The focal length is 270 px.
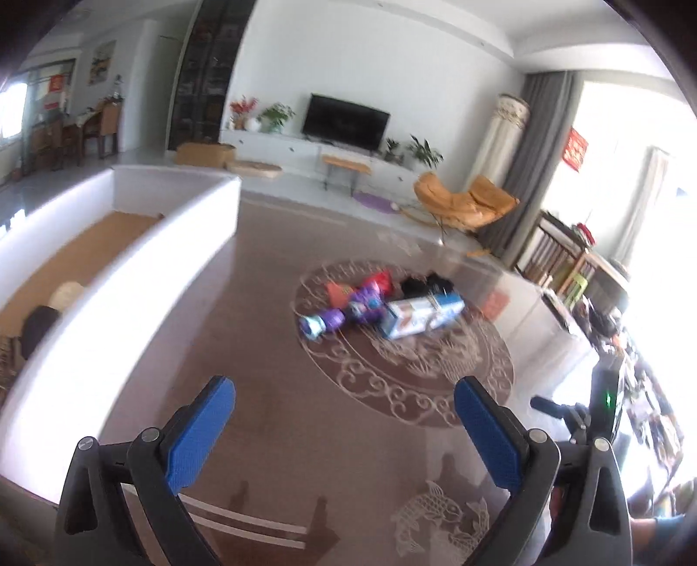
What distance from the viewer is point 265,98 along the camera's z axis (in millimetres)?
2423

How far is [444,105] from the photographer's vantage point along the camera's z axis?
7.732ft

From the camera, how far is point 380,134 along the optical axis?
8.639ft

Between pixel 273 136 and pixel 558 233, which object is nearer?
pixel 558 233

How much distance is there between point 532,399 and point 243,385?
339 mm

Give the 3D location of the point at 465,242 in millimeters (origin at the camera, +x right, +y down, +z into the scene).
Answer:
(1318, -656, 2610)

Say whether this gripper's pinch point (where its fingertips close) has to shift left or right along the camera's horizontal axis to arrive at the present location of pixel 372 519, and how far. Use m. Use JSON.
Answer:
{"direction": "right", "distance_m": 0.025}

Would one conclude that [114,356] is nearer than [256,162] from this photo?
Yes

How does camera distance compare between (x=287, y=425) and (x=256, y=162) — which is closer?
(x=287, y=425)

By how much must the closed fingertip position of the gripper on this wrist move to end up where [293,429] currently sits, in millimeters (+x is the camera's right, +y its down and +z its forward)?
(-43, 77, 87)

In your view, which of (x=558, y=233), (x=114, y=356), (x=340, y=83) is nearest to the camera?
(x=114, y=356)

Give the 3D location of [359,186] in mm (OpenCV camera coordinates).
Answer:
(197, -1339, 2864)

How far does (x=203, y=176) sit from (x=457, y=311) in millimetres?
477

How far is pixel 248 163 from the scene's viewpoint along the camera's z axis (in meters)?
2.63

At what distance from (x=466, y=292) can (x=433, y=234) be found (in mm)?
2039

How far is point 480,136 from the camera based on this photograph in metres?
2.50

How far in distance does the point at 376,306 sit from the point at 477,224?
2115 mm

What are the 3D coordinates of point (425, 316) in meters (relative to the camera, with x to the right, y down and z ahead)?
(0.109, 0.017, 0.340)

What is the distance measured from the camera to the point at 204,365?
0.781ft

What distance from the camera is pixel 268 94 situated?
239.7 cm

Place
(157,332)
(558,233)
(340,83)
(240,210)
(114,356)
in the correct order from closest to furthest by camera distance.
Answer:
(114,356)
(157,332)
(240,210)
(558,233)
(340,83)

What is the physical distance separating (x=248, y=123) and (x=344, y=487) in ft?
11.31

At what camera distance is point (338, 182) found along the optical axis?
9.285 ft

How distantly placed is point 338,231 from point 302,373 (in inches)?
14.42

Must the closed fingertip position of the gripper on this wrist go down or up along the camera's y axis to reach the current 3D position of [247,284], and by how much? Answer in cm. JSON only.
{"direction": "up", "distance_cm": 6.1}

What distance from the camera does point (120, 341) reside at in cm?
19.1

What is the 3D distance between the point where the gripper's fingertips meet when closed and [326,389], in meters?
0.14
